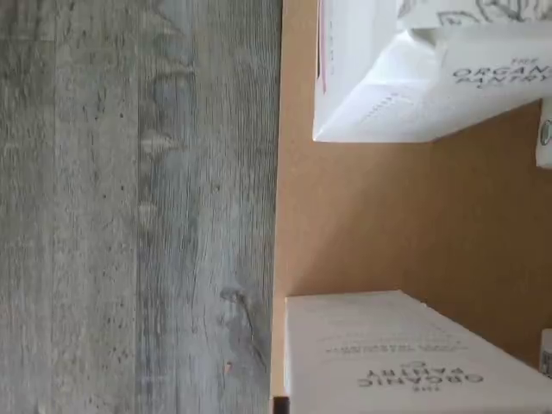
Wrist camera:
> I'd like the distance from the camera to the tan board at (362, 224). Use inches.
11.5 in
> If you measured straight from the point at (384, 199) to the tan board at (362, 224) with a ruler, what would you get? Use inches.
0.7 in
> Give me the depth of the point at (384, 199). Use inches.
11.5 in
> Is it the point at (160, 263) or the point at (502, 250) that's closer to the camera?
the point at (502, 250)
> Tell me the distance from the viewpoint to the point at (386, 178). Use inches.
11.5 in
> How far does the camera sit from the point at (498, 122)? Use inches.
11.5 in
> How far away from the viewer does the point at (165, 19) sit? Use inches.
14.0 in
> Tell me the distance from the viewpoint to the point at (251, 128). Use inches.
14.2 in
